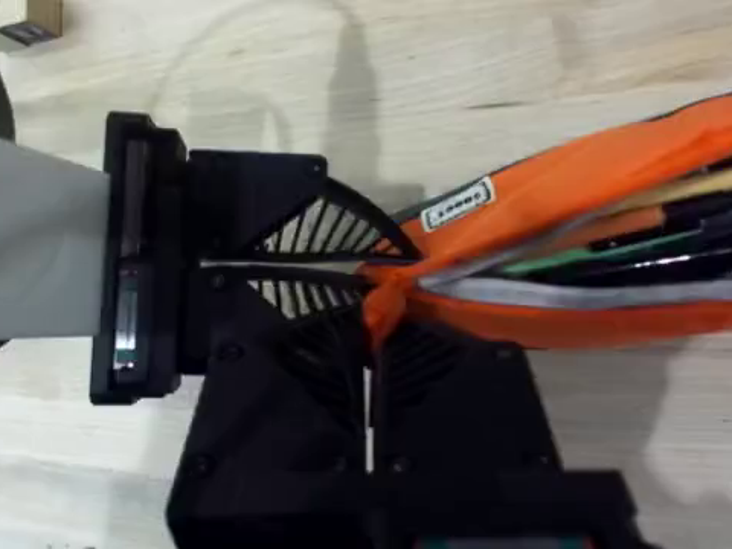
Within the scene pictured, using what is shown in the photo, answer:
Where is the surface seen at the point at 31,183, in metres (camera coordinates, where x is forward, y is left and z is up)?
(0.154, 0.093, 0.025)

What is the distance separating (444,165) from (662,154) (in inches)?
5.39

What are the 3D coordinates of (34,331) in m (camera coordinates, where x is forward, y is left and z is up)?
(0.163, 0.097, -0.017)

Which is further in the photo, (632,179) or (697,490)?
(697,490)

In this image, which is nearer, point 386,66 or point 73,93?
point 386,66

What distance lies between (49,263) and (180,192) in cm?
5.1

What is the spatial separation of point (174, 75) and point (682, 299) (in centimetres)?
34.2

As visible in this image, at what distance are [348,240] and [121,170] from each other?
0.315 ft

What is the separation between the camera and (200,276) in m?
0.20

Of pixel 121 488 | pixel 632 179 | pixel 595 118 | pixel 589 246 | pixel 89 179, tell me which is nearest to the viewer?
pixel 89 179

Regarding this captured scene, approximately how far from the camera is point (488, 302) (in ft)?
0.70

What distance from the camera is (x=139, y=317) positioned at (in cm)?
18.6

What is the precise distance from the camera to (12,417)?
16.66 inches

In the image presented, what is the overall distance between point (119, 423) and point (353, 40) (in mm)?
302

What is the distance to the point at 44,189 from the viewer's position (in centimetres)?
15.9

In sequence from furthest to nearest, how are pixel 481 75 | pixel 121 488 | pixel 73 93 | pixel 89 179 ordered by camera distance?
1. pixel 73 93
2. pixel 121 488
3. pixel 481 75
4. pixel 89 179

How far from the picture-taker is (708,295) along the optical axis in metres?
0.20

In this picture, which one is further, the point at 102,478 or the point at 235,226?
the point at 102,478

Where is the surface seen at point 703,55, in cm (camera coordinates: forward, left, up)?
(27.7, -16.8, 10.9)

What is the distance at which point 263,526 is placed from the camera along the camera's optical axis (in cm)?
10.2

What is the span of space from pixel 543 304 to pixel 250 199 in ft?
0.39

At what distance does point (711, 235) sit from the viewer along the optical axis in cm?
24.3

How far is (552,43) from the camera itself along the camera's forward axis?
301 mm
